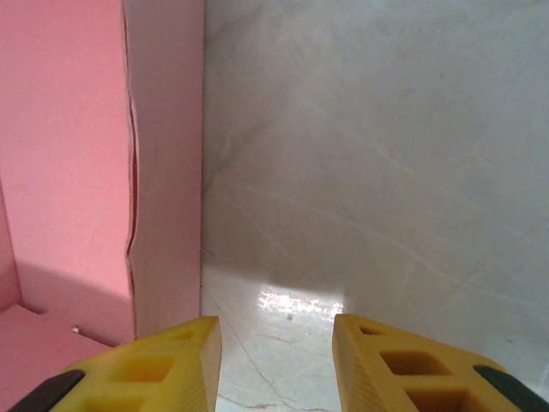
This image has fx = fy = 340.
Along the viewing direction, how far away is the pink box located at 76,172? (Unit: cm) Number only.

11.3

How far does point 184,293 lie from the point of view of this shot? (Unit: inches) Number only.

4.2

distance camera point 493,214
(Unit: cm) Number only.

7.8

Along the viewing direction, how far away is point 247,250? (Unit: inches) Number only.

4.2

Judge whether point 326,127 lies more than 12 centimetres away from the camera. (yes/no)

No.

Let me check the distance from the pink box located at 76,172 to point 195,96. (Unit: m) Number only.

0.052

